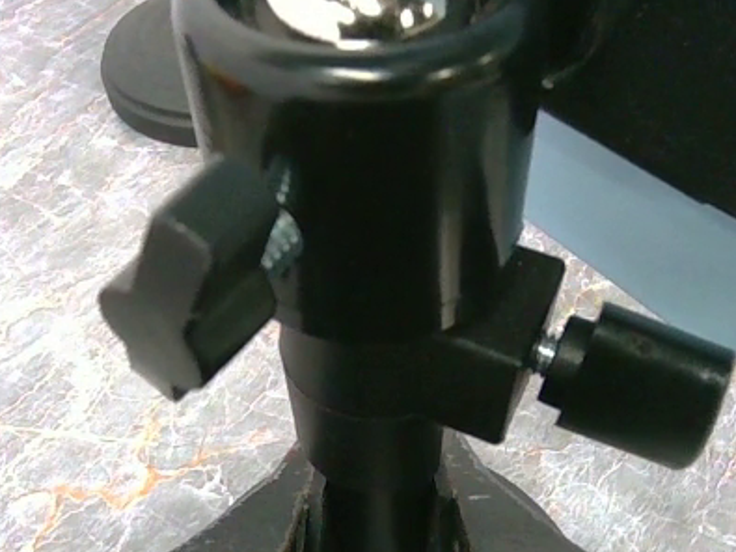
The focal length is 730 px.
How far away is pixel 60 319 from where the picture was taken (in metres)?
0.258

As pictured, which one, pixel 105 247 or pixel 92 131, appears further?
pixel 92 131

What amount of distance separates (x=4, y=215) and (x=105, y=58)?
87 mm

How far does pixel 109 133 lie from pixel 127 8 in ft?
0.328

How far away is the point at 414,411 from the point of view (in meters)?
0.080

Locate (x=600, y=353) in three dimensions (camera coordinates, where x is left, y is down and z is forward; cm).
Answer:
(-2.3, 0.8, 7.1)

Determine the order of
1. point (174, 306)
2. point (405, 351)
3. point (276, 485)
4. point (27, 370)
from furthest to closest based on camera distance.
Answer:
point (27, 370) → point (276, 485) → point (405, 351) → point (174, 306)

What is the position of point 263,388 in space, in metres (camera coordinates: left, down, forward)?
(0.034, 0.037, 0.237)

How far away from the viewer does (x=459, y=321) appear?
71 mm

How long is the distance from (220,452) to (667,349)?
0.175 metres

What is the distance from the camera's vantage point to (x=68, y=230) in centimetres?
28.7

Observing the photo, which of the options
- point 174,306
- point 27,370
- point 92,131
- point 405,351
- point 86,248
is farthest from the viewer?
point 92,131

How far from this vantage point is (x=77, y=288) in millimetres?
267

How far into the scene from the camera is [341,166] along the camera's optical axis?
0.181 ft

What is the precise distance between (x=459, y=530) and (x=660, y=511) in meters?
0.141

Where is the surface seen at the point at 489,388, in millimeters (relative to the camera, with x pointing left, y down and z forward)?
(-12, 12, 74)

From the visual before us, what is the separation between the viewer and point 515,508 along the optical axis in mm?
93

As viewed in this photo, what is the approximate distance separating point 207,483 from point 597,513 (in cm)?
11.5

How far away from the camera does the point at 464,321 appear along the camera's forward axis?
7.2cm

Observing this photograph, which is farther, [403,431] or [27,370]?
[27,370]

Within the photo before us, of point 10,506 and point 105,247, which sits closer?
point 10,506

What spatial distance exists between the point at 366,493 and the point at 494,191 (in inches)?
2.10

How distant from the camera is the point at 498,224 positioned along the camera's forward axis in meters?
0.065
